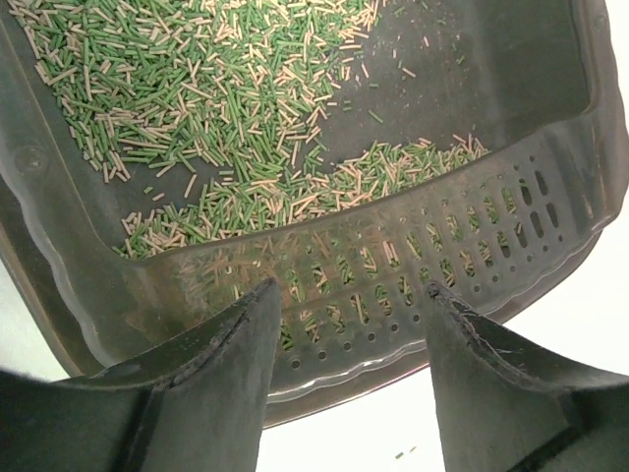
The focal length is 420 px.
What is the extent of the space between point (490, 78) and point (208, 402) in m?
0.238

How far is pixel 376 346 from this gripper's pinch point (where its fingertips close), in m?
0.027

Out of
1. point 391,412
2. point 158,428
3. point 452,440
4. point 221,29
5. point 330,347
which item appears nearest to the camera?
point 158,428

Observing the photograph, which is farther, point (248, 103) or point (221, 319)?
point (248, 103)

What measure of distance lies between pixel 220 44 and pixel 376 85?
0.264ft

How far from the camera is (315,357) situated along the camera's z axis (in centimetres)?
15.2

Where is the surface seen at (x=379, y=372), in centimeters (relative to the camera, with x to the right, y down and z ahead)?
(2.5, 5.2, 15.8)

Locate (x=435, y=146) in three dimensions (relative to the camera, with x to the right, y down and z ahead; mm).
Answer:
(69, -51, 233)

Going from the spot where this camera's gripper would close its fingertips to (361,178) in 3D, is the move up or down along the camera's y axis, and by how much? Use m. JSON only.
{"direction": "up", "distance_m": 0.048}

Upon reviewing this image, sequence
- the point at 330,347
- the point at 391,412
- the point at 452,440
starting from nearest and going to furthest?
the point at 452,440, the point at 330,347, the point at 391,412

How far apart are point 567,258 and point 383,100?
0.123 meters

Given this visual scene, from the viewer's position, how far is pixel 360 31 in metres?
0.219

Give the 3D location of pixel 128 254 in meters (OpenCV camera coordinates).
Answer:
(-0.081, 0.008, 0.193)

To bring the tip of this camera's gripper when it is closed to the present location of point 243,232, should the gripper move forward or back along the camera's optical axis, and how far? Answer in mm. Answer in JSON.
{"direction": "forward", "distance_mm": 54}

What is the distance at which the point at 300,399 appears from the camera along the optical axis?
5.95 inches

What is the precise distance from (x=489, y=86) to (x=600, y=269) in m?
0.153

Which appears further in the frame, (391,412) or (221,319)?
(391,412)

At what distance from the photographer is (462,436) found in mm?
92

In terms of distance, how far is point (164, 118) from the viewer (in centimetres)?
19.7

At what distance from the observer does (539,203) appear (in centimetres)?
18.9

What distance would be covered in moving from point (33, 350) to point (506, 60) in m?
0.279

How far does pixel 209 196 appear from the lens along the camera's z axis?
202 millimetres

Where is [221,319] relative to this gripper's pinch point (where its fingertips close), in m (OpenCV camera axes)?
(-0.036, 0.003, -0.039)

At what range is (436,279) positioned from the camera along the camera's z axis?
171 millimetres

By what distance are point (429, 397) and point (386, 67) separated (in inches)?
7.44

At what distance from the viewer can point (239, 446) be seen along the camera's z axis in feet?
0.328

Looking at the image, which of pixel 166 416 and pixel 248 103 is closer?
pixel 166 416
